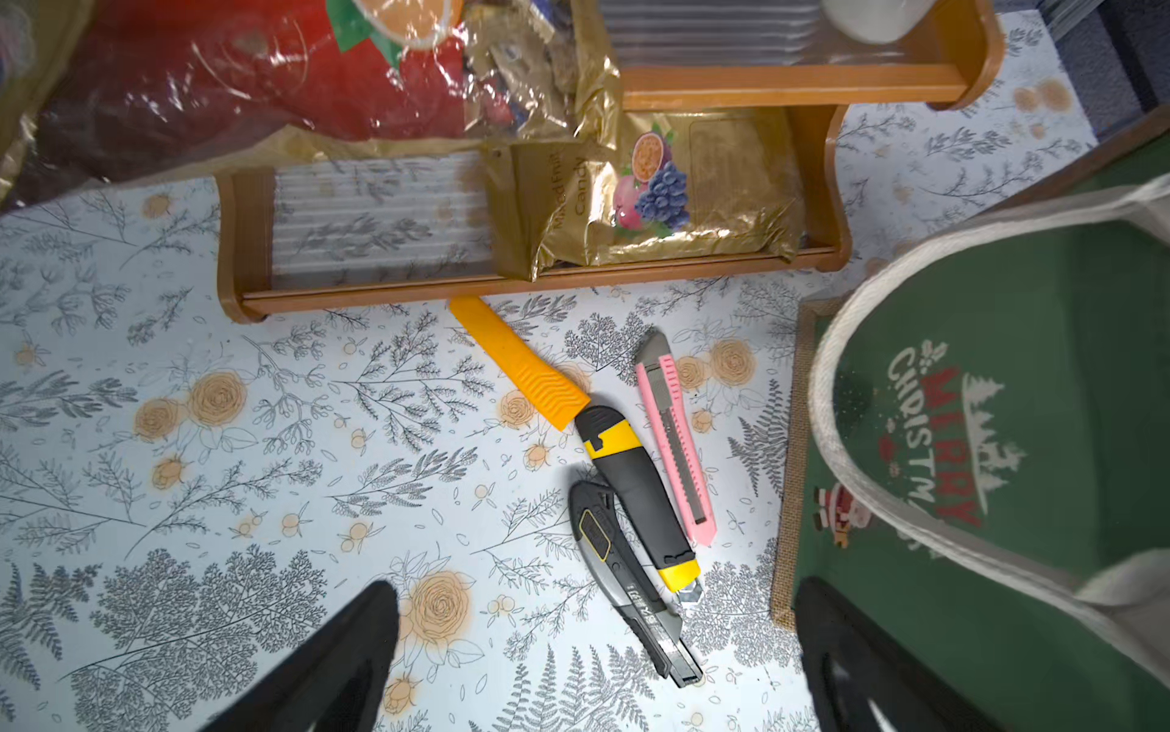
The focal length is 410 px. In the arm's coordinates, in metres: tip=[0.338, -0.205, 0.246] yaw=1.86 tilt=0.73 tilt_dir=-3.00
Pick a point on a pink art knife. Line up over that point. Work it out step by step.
Pink art knife: pixel (660, 387)
Going straight down, the gripper lands at: (552, 513)
Error right in the picture ≈ 0.084 m
Error up in the picture ≈ 0.091 m
Picture right, in the arm's axes = (cos(yaw), sin(yaw)) = (cos(1.86), sin(1.86)) = (-0.285, 0.958)
Picture up, in the arm's axes = (-sin(yaw), cos(yaw)) = (-0.958, -0.285)
Move = error right × picture right + error up × picture up = 0.084 × (-0.285, 0.958) + 0.091 × (-0.958, -0.285) = (-0.111, 0.055) m
New position = tip + move = (0.338, -0.205) + (-0.111, 0.055) = (0.227, -0.150) m
Distance to move = √((-0.111)² + 0.055²) = 0.124 m
Lined up already (within 0.02 m)? 0.124 ≥ 0.02, so no
